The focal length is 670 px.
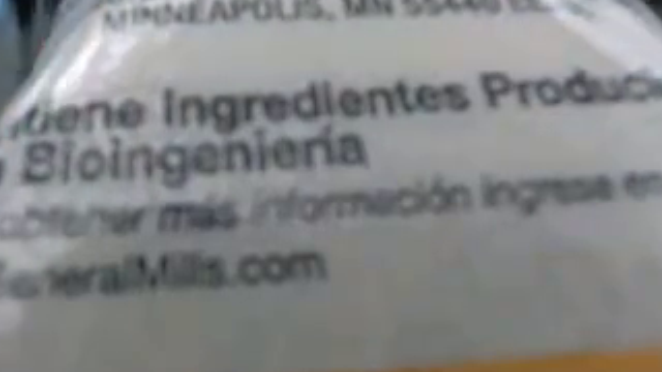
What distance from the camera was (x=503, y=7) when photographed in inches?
2.27

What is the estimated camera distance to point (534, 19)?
2.26 inches

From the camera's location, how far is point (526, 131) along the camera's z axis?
51 millimetres

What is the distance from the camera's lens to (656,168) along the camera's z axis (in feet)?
0.17

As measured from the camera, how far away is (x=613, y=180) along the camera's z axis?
0.05 m

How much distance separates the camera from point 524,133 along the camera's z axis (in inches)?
2.01

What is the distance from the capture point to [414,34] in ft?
0.18

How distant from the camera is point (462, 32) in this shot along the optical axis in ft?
0.18
